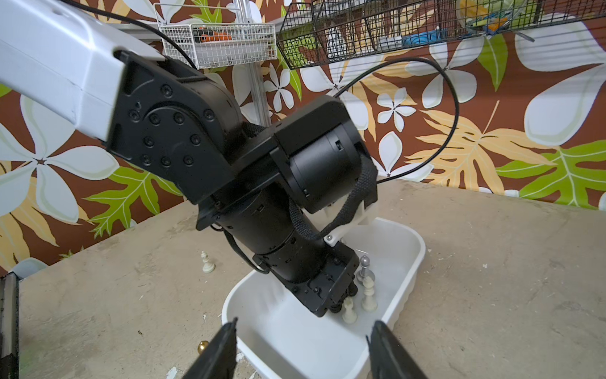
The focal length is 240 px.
Does pixel (311, 183) appear deeper in the image than pixel (64, 216)? Answer yes or no. Answer: no
Quick check: how far is pixel (183, 242) from pixel (222, 153) (centimeters)? Answer: 43.1 cm
Work out how far pixel (183, 242) is from the camera's viewpoint. I need it in centimeters. Answer: 51.1 cm
Give me the depth of pixel (37, 223). I need it in centimeters. Answer: 52.0 cm
Of pixel (383, 129) and pixel (184, 180), which lies nearer to the camera? Answer: pixel (184, 180)
